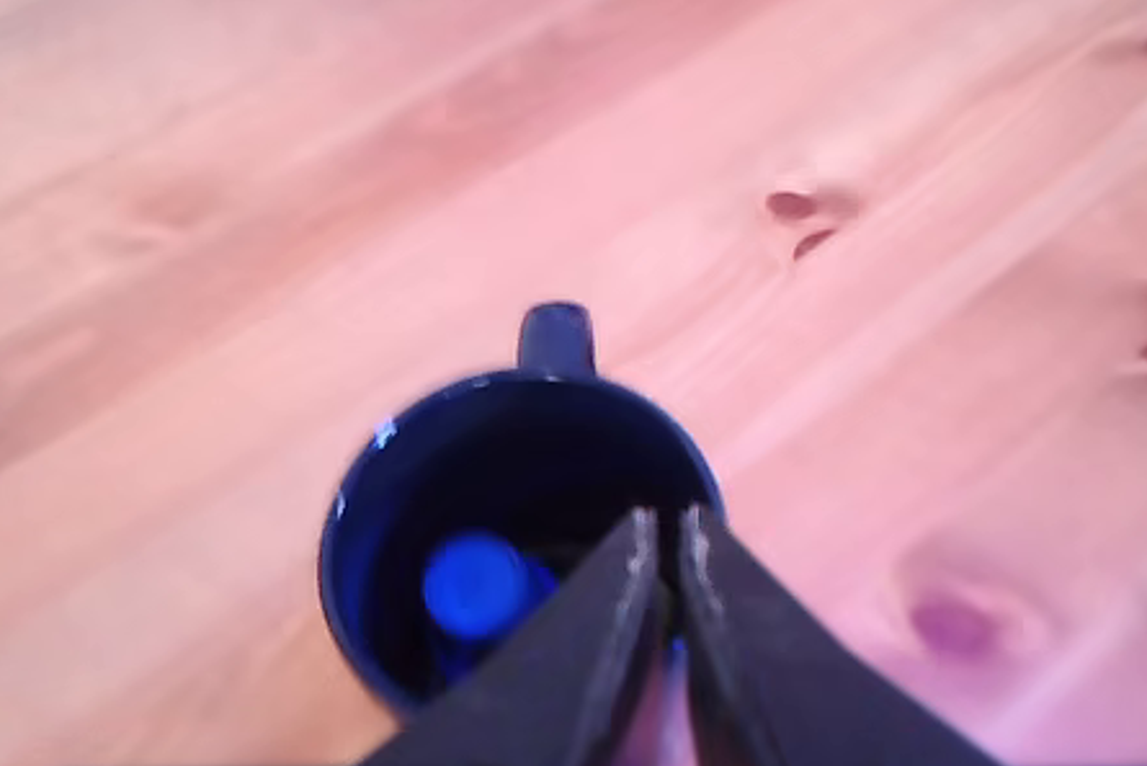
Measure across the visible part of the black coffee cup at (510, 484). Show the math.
Physical span ~ 7.7 cm
Edge pixels: (325, 607), (642, 398)
Span in pixels = sqrt((642 - 325)**2 + (607 - 398)**2) = 380 px
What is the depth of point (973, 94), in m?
0.425
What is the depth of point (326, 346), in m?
0.369
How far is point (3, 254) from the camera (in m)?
0.391
